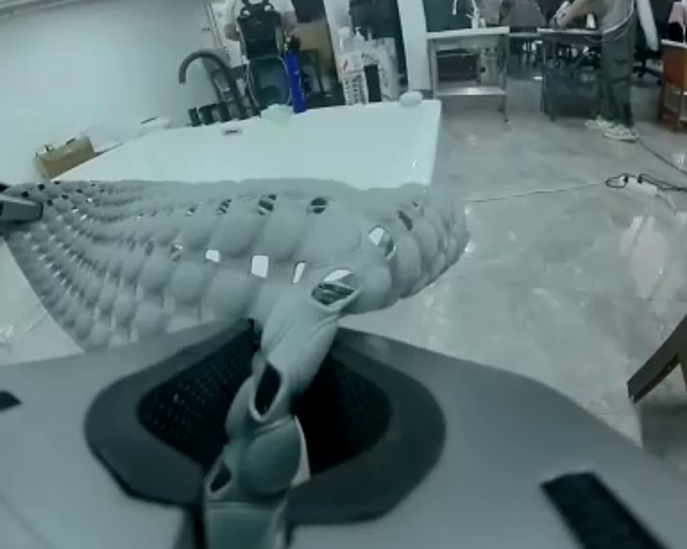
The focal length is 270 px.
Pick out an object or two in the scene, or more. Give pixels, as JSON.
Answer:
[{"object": "mat", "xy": [222, 236]}]

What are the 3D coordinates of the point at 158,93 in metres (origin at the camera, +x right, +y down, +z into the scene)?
(-2.645, -2.534, 2.698)

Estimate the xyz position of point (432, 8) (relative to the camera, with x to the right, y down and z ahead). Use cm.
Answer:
(98.6, -228.2, 171.7)

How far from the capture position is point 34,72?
1.17m

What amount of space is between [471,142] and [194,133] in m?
1.83

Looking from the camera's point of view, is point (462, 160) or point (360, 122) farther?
point (462, 160)

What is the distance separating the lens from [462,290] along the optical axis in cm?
92.4

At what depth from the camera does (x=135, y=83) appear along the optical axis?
2.33m

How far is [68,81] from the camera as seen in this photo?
1.57 m

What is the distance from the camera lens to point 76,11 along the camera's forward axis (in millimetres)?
1162

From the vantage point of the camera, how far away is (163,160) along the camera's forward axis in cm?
105.8

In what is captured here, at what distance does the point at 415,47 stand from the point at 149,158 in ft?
8.00

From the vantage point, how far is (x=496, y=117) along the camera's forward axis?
2132mm

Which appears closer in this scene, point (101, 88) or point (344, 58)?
point (344, 58)

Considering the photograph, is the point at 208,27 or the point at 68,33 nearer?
the point at 68,33

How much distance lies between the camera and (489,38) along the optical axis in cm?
161.4

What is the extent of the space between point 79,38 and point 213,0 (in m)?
2.62

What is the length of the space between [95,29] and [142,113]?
4.538 ft
